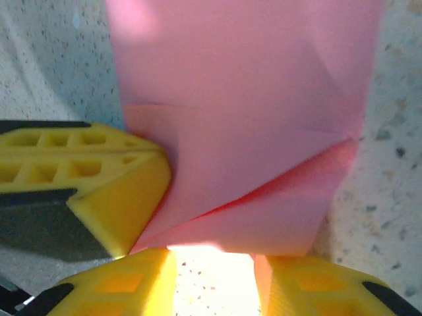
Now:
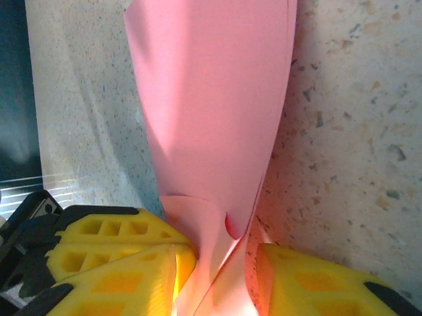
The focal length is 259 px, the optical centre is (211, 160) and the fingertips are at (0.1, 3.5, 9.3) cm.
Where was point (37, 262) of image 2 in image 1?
out of view
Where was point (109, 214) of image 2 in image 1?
[49, 128]
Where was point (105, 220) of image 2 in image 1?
[44, 133]
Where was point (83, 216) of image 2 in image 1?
[10, 129]
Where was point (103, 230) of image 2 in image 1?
[44, 141]
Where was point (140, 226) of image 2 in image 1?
[96, 137]
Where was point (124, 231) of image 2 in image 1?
[73, 142]
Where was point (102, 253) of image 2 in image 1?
[45, 163]
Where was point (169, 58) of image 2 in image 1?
out of view
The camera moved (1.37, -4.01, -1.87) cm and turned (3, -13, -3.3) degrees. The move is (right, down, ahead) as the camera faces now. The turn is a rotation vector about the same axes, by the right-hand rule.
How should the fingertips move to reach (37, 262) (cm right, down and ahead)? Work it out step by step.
Same point in image 1: out of view, so can't triangulate
Depth ~ 11.2 cm
Right of the camera ~ -7.7 cm
Down from the camera ~ 4.5 cm
From the fingertips = (right, down, depth) - fingertips = (-7.7, 4.5, 11.2) - (0.1, 3.5, 9.3) = (-7.8, 1.0, 1.9) cm
Would the fingertips close on that exact spot? no
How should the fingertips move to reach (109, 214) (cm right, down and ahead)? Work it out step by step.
Same point in image 1: (49, 128)
Lens distortion: small
Corrected for the turn = (49, 128) rotated by (-3, 13, 3.3) degrees = (124, 138)
Disparity in y = 138 - 214 = -76 px
Pixels from centre = 138 - 160 = -22 px
Depth = (focal length * move down - pixels from centre * move ahead) / disparity = (259 * (-4.01) - (-22) * (-1.87)) / (-76) = (-1038.59 - 41.14) / (-76) = -1079.73 / (-76) = 14.2 cm
Right of the camera = (x - centre x) * depth / focal length = (109 - 211) * 14.2 / 259 = -5.6 cm
Down from the camera = (y - centre y) * depth / focal length = (214 - 160) * 14.2 / 259 = 3.0 cm
From the fingertips = (right, down, depth) - fingertips = (-5.6, 3.0, 14.2) - (0.1, 3.5, 9.3) = (-5.7, -0.5, 4.9) cm
Would the fingertips close on that exact spot? no
